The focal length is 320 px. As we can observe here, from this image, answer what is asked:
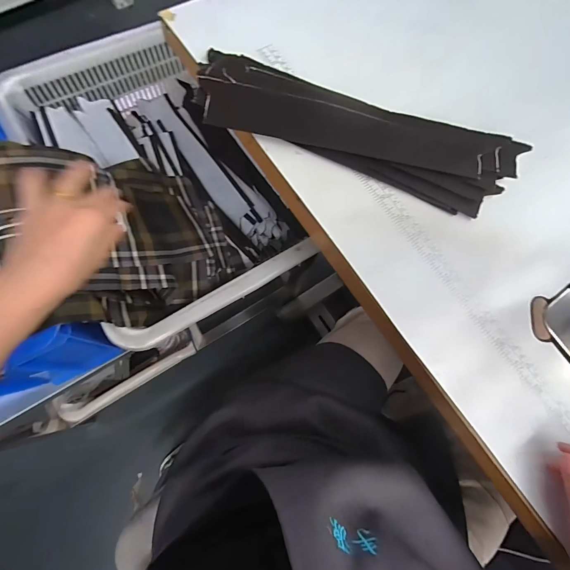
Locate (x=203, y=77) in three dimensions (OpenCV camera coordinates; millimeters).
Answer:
(-85, -216, 338)

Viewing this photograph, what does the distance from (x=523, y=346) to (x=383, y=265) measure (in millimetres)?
153

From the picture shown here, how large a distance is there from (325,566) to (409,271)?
0.792ft

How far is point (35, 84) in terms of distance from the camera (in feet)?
1.621

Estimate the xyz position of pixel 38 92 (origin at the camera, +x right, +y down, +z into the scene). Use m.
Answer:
(-0.384, -0.299, 0.503)

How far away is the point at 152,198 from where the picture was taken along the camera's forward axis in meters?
0.476

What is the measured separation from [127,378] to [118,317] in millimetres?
498

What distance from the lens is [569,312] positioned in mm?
324

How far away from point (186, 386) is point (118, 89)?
0.796 meters

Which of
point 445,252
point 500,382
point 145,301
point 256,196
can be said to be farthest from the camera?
point 256,196

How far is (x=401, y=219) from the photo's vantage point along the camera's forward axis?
334 mm

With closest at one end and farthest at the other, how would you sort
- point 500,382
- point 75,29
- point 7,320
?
point 7,320 → point 500,382 → point 75,29

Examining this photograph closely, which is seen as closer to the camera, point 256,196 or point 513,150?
point 513,150

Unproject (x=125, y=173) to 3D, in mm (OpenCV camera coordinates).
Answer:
(-233, -163, 472)

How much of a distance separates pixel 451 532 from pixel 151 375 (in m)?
0.725

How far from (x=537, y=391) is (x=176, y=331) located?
0.379 meters

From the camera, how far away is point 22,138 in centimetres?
44.8

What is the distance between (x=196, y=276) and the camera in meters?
0.470

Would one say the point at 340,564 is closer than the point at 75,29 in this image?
Yes

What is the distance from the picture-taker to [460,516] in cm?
41.4

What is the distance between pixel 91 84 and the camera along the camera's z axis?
535mm

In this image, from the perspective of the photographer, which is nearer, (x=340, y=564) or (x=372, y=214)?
(x=340, y=564)

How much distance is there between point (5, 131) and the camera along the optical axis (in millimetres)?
446
